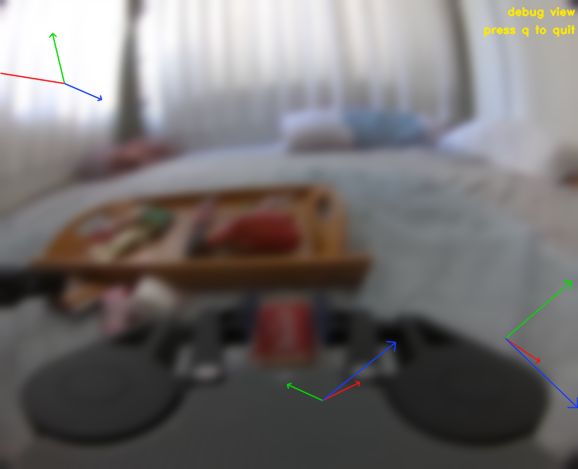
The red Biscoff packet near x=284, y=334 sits 12.6 centimeters from the camera.
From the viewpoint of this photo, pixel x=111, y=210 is 37.5 centimeters away.
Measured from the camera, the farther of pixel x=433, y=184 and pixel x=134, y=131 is pixel x=134, y=131.
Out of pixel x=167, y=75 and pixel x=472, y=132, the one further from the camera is pixel x=167, y=75.
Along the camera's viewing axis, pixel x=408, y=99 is 147.3 centimeters out.
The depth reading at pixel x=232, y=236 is 23.5 centimeters.
